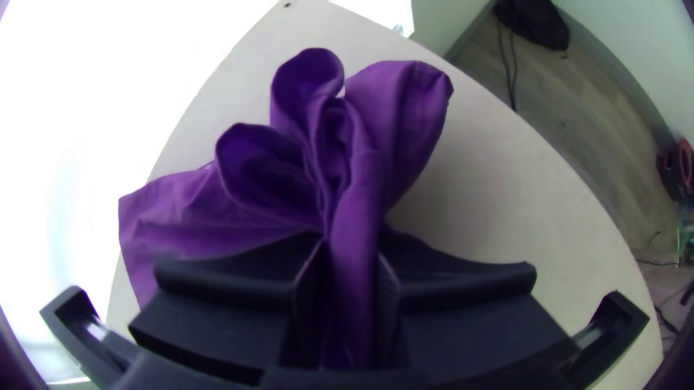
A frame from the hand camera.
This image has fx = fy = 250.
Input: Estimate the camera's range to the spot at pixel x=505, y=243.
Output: 11.9 cm
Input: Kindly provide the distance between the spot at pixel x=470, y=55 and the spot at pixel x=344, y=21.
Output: 99.3 cm
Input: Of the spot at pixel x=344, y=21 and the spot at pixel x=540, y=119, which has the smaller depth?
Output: the spot at pixel x=344, y=21
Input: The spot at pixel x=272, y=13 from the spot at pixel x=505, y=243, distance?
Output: 27.4 cm
